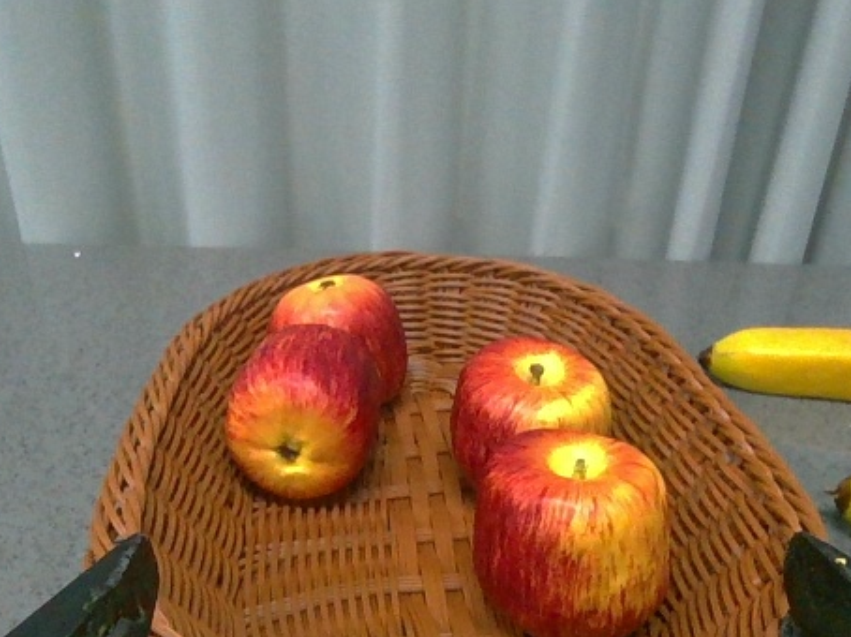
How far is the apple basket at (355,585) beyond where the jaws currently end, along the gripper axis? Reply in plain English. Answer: The forward distance from the fingertips along the gripper's axis to the apple basket at (355,585) is 13.5 centimeters.
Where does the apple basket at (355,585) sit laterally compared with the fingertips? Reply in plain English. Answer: The side-to-side move that centers the gripper on the apple basket at (355,585) is 2.3 centimeters to the left.
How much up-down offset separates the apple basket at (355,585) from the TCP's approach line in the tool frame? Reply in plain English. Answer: The up/down offset of the apple basket at (355,585) from the tool axis, in the gripper's own frame, is 14.0 centimeters down.
